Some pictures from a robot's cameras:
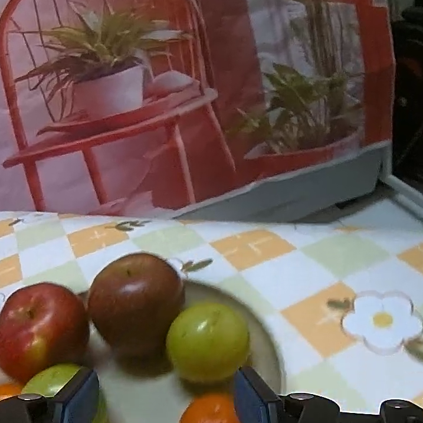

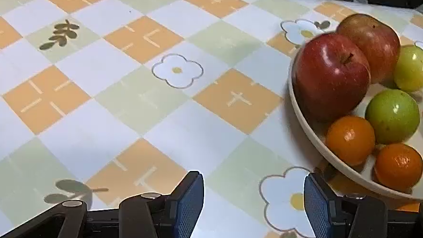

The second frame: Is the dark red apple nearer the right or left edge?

Right.

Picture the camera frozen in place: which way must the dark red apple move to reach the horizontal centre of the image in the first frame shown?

Right.

